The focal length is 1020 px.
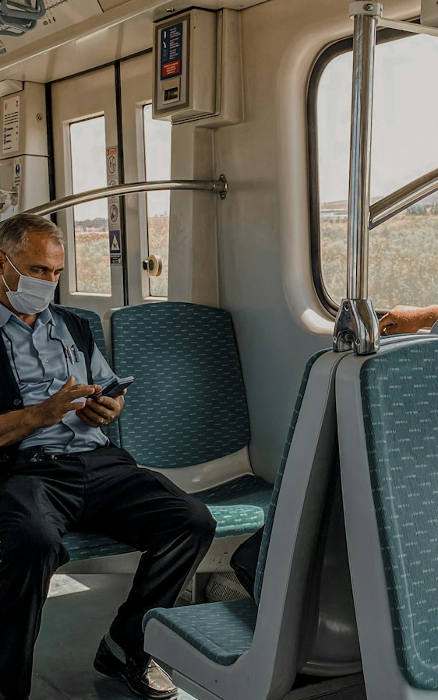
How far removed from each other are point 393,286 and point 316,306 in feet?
1.45

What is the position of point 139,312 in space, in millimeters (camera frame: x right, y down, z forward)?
(-312, -149, 4021)

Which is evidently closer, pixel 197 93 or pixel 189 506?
pixel 189 506

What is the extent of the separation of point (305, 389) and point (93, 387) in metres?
1.47

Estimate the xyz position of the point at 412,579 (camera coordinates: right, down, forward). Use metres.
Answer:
(0.31, 0.36, 1.63)

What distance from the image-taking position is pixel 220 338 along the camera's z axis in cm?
432

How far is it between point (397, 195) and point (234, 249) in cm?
249

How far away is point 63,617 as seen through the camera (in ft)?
12.6

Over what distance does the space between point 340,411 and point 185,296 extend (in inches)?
119

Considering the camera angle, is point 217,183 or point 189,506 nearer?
point 189,506

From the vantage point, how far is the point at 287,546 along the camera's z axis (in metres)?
1.75

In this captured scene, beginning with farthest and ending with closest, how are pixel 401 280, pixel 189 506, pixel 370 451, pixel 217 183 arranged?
pixel 217 183
pixel 401 280
pixel 189 506
pixel 370 451

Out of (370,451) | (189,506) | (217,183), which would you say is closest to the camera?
(370,451)

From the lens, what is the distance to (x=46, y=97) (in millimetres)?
6220

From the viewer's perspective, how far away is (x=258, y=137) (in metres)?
4.34

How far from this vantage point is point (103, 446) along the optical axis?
3524mm

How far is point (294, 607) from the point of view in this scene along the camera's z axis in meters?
1.77

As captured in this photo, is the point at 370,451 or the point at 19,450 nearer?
the point at 370,451

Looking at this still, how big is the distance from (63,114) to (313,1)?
2.52 metres

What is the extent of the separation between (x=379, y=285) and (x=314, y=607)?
2291 millimetres

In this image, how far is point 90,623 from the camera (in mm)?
3769

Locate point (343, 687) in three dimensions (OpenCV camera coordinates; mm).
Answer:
(230, 620, 1910)

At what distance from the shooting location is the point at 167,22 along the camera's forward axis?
443 cm
